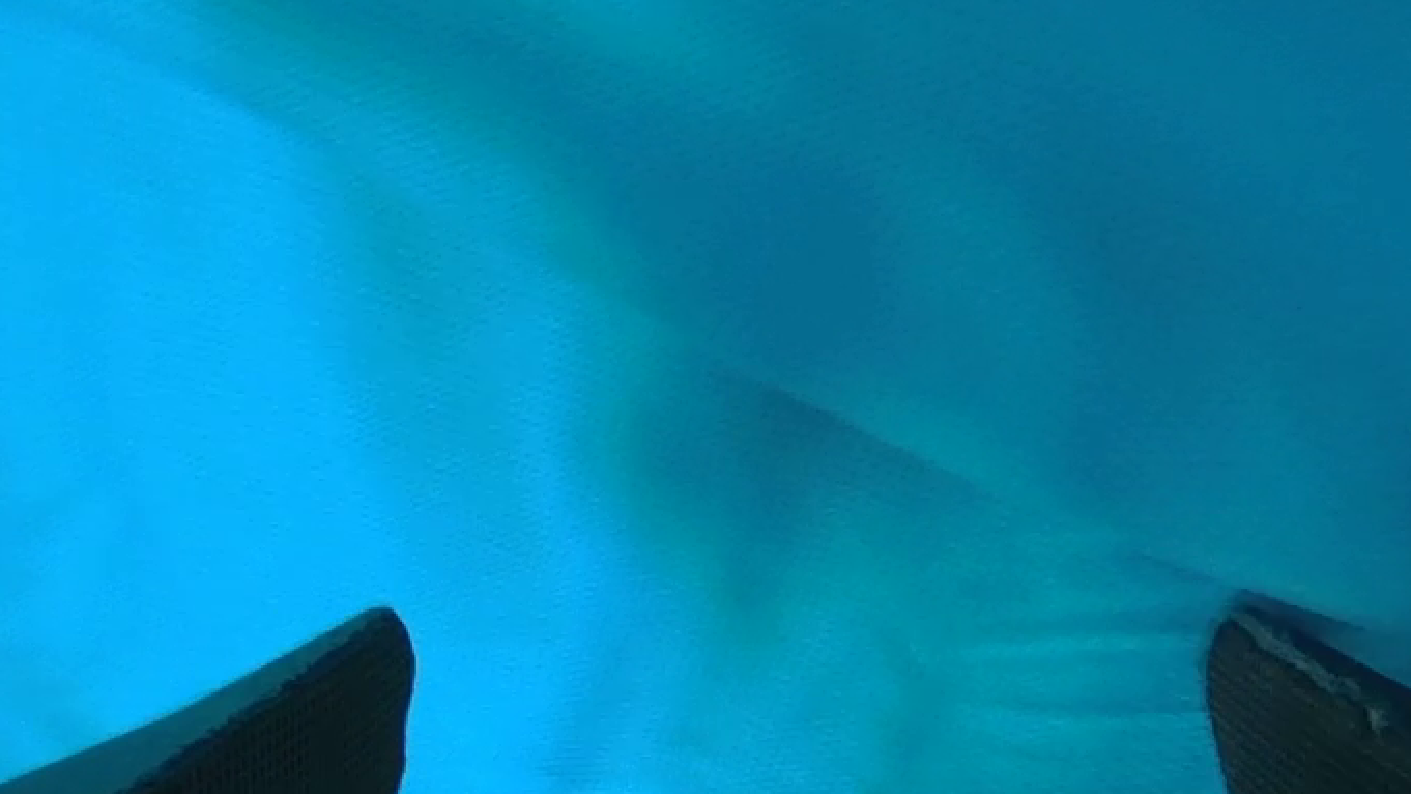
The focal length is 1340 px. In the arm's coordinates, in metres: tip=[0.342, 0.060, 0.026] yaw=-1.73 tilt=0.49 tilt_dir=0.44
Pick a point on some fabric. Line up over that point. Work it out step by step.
Fabric: at (790, 212)
Spot straight below the gripper: (854, 549)
Gap right in the image ~ -0.007 m
Gap up in the image ~ 0.041 m
Image right, in the arm's axes = (cos(yaw), sin(yaw)) = (cos(-1.73), sin(-1.73)) = (-0.159, -0.987)
Image up, in the arm's axes = (-sin(yaw), cos(yaw)) = (0.987, -0.159)
Move = gap right * image right + gap up * image up = -0.007 * (-0.159, -0.987) + 0.041 * (0.987, -0.159) = (0.042, 0.000) m
New position = tip + move = (0.342, 0.060) + (0.042, 0.000) = (0.384, 0.060) m
Length of the move = sqrt(0.042**2 + 0.000**2) = 0.042 m
Already lined up (within 0.02 m)? 0.042 >= 0.02, so no
